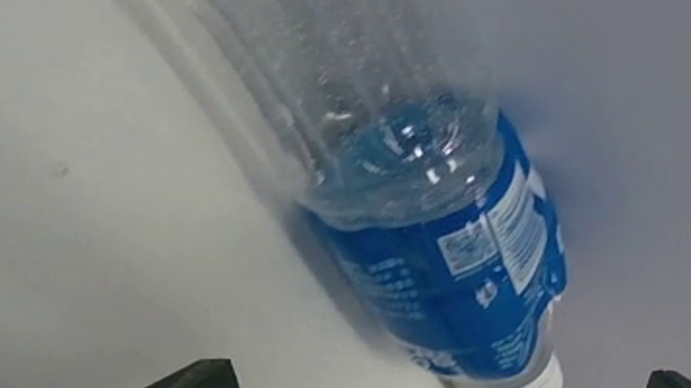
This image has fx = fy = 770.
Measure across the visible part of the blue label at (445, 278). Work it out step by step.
Physical span ~ 6.1 cm
Opposite edges: (379, 314), (556, 218)
Span in pixels = sqrt((556 - 379)**2 + (314 - 218)**2) = 201 px
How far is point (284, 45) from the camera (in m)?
0.212
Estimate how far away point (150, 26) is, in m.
0.181
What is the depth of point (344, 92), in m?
0.228
